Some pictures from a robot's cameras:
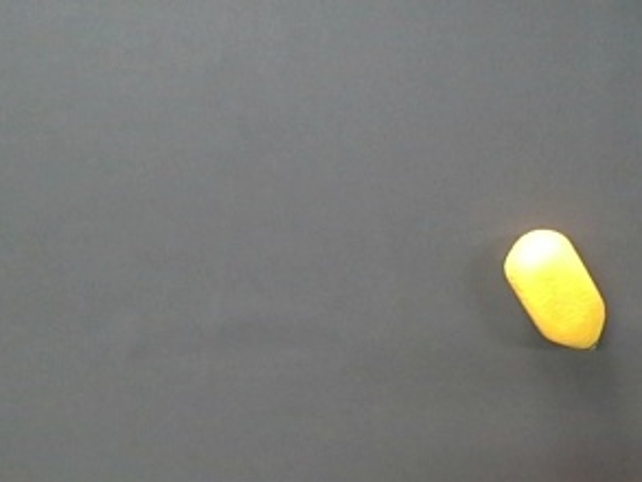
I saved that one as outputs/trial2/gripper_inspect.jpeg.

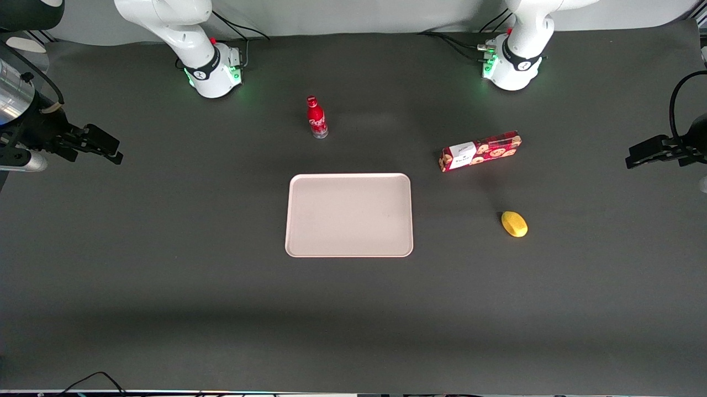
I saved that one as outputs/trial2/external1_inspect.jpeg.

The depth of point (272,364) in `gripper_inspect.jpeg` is 59.9 centimeters.
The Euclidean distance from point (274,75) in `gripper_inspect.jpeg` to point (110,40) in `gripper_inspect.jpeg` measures 10.8 centimeters.
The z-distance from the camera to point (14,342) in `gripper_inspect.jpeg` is 62.0 centimeters.
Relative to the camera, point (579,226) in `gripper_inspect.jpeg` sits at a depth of 56.1 centimeters.
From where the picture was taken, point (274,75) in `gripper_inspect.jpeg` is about 57.7 centimeters away.
